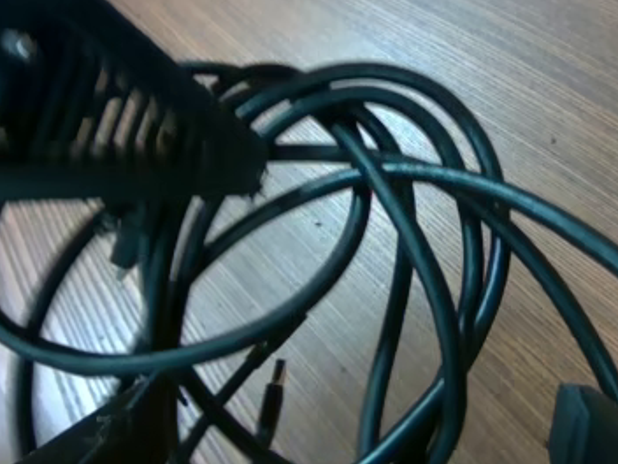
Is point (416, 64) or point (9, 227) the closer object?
point (416, 64)

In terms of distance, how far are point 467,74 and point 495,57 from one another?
2.1cm

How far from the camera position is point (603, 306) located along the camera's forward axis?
0.287 metres

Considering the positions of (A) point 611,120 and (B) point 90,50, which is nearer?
(B) point 90,50

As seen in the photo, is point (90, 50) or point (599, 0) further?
point (599, 0)

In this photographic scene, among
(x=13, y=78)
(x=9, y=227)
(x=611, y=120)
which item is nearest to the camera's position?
(x=13, y=78)

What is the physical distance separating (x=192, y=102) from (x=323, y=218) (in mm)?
234

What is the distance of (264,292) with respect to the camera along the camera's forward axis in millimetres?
376

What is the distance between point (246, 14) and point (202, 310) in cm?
23.9

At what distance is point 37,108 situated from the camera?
0.137 metres

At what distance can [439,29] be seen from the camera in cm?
38.1

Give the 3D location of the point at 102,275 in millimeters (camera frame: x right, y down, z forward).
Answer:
(-150, 31, 438)

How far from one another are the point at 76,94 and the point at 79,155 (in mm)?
14

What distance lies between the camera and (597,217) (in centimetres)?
30.1

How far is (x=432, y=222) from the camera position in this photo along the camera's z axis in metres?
0.341

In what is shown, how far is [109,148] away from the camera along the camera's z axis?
143 mm

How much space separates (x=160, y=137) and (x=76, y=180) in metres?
0.022

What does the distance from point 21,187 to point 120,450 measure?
3.13 inches

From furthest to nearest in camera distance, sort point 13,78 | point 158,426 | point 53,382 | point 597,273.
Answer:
point 53,382 > point 597,273 > point 13,78 > point 158,426

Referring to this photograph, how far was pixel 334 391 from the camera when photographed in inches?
13.28

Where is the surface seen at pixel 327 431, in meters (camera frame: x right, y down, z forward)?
(0.012, 0.114, 0.332)

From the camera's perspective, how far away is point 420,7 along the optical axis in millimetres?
393

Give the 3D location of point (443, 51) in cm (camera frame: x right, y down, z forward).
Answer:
(9.2, -12.2, 37.4)
